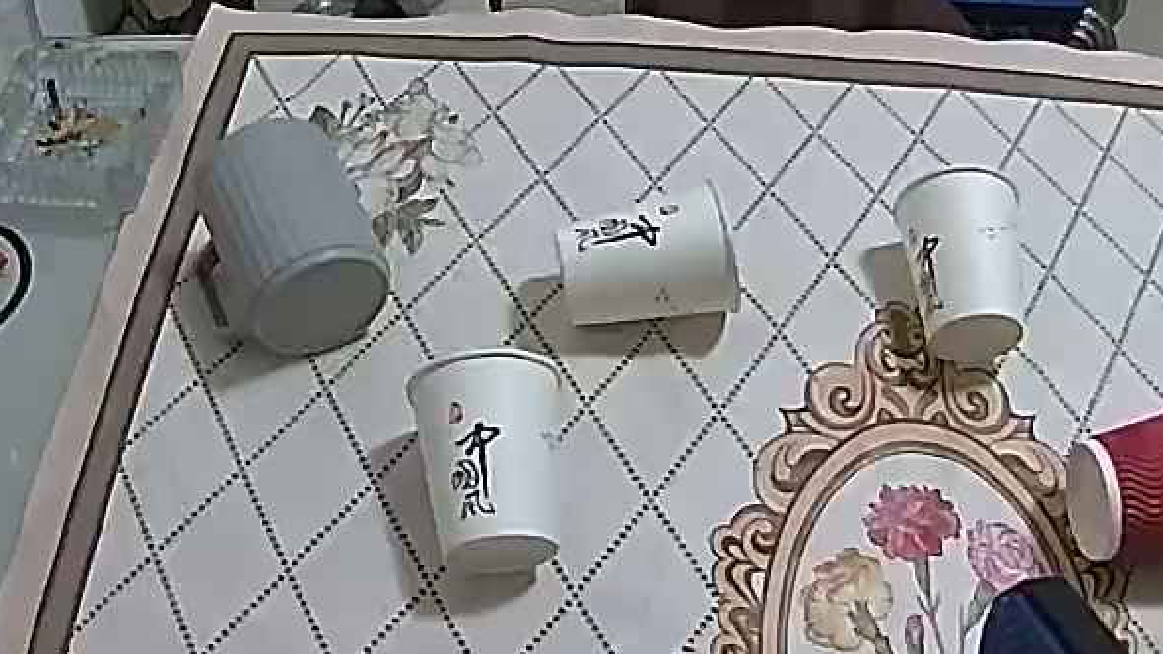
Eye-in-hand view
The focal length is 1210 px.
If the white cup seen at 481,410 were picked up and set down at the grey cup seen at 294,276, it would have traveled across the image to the left.
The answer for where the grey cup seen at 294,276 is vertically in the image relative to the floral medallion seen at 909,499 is up.
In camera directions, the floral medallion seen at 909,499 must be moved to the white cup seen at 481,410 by 21.6 cm to the left, 5.4 cm up and 2.7 cm back.
